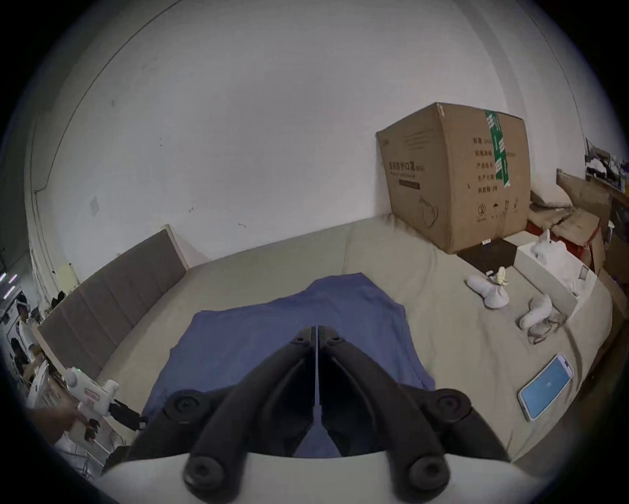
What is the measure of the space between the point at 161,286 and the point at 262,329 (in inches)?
36.89

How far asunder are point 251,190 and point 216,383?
985mm

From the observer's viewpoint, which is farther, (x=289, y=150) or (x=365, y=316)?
(x=289, y=150)

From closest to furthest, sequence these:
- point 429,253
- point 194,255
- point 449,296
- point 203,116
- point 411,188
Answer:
point 449,296
point 429,253
point 411,188
point 203,116
point 194,255

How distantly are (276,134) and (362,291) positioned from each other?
929 mm

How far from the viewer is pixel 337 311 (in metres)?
0.455

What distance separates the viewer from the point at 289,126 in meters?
0.877

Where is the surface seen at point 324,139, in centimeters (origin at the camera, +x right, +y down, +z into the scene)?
(5.6, -62.6, 91.0)

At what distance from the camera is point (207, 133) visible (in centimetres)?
86.4

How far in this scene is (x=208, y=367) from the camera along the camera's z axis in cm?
36.8

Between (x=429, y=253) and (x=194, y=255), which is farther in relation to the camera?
(x=194, y=255)

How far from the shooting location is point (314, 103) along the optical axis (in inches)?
32.23

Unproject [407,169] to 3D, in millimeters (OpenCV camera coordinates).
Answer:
(406, -361, 699)

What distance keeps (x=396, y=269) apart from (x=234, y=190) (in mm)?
985

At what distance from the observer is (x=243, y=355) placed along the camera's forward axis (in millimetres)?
391

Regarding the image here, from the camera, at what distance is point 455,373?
0.216 metres

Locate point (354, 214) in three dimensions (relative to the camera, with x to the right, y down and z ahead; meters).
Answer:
(0.244, -0.227, 1.094)

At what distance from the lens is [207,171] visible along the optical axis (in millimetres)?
966

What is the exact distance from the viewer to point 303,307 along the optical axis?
508mm

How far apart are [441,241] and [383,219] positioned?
45.8cm

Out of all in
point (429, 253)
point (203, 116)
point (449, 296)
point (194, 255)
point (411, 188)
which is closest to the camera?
point (449, 296)

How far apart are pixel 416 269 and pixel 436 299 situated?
14.6cm
